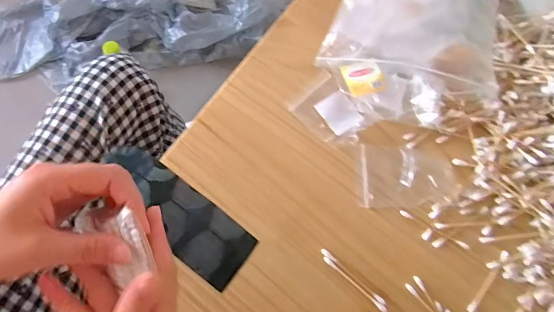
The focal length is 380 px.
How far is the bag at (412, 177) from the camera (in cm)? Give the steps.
Edges: (358, 176), (455, 177)
Actual size ≈ 10.0 cm
Size in the image = √((455 - 358)² + (177 - 176)²) = 97 px
Depth = focal length × actual size / size in the image = 380 × 10.0 / 97 = 39.2 cm
